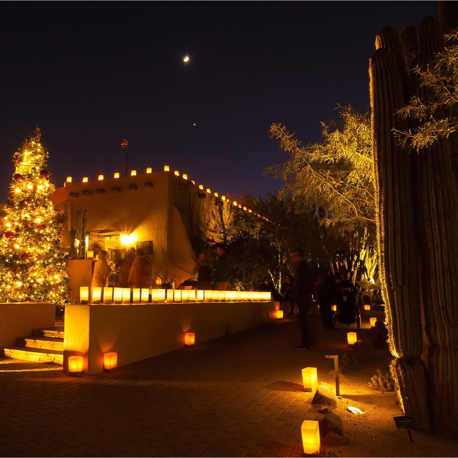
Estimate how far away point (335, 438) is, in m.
3.572
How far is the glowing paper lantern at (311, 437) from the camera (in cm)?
336.7
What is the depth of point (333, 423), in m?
3.715
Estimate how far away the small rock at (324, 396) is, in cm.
455.9
